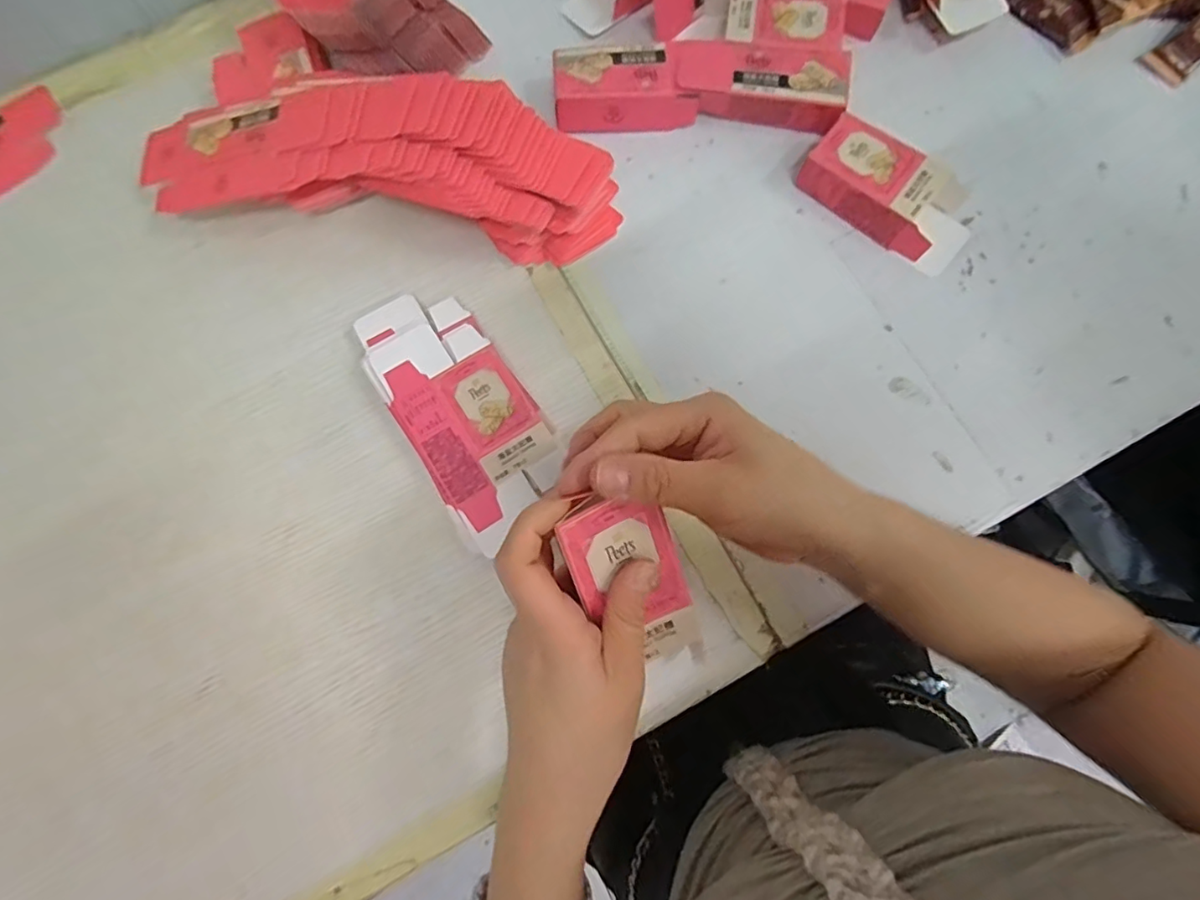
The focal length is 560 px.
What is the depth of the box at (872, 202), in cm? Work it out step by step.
Opposite edges: (817, 142), (966, 241)
Real size ≈ 13.3 cm
Size in the image = √((966 − 817)² + (241 − 142)²) = 179 px
Distance from the camera = focal length × real size ÷ size in the image = 560 × 13.3 ÷ 179 = 41.6 cm
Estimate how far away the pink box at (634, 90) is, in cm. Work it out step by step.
Opposite edges: (554, 99), (696, 95)
Real size ≈ 11.2 cm
Size in the image = √((696 − 554)² + (99 − 95)²) = 142 px
Distance from the camera = focal length × real size ÷ size in the image = 560 × 11.2 ÷ 142 = 44.2 cm
